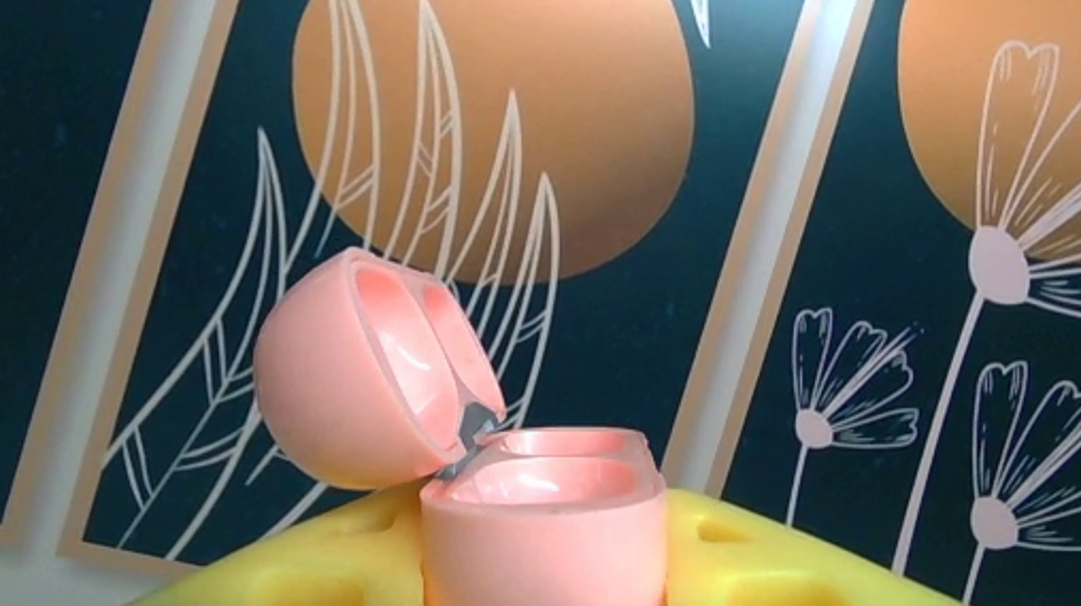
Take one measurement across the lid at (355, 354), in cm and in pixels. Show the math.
Real size ~ 2.0 cm
Edges: (309, 273), (425, 476)
Apparent size = sqrt((425 - 309)**2 + (476 - 273)**2) = 234 px
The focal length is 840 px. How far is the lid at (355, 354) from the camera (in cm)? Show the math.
Depth = focal length * real size / apparent size = 840 * 2.0 / 234 = 7.2 cm
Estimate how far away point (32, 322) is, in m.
0.446
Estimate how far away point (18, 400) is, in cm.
44.7
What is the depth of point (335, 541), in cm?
7.2
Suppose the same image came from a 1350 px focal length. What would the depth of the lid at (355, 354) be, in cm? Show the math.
Depth = focal length * real size / apparent size = 1350 * 2.0 / 234 = 11.5 cm
